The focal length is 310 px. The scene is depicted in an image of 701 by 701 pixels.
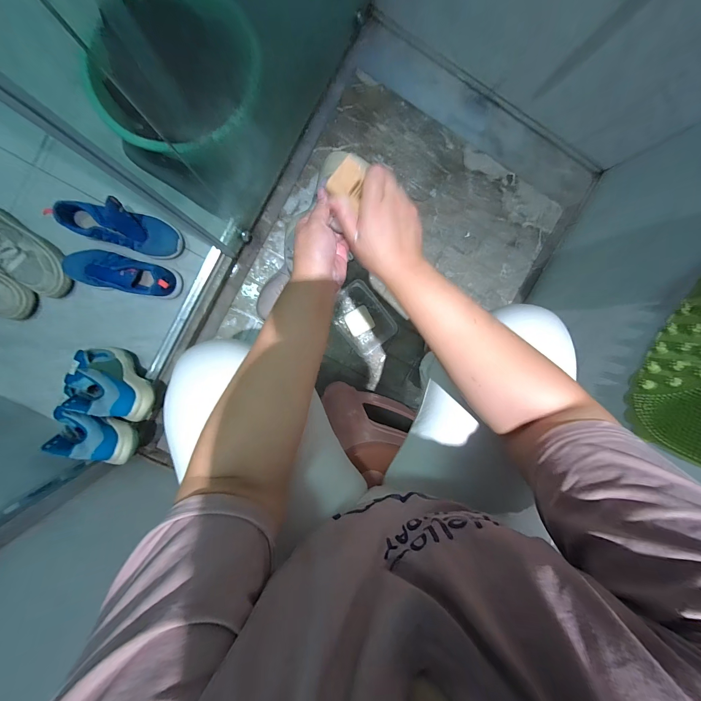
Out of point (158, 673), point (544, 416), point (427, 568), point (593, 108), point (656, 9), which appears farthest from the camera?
point (593, 108)

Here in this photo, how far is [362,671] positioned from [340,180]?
420 mm

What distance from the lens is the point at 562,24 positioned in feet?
2.226

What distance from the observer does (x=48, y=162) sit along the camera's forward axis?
0.796m

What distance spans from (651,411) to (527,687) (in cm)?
50.0

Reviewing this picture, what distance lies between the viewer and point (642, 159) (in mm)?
850

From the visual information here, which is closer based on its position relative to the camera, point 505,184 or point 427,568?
point 427,568

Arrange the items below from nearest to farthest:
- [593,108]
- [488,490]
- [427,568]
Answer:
[427,568]
[488,490]
[593,108]

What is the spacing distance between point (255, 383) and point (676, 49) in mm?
1076

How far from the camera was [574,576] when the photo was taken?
187 mm

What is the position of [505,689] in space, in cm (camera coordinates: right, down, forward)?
(7.9, 17.3, 15.6)

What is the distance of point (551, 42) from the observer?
28.13 inches

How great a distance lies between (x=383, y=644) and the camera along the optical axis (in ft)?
0.604

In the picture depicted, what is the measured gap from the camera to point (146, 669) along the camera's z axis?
165 millimetres

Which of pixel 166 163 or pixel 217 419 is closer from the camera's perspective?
pixel 217 419

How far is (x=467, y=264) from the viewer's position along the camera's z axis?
93.1cm

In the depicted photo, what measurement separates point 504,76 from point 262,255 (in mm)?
813

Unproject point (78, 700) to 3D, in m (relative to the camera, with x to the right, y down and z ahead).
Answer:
(-0.139, 0.179, 0.156)

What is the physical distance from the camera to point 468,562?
222mm

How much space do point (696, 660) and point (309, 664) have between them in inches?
7.31

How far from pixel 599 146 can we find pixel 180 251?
119.6 cm

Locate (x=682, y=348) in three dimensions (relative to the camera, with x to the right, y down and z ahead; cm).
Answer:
(52.2, -0.3, 48.1)
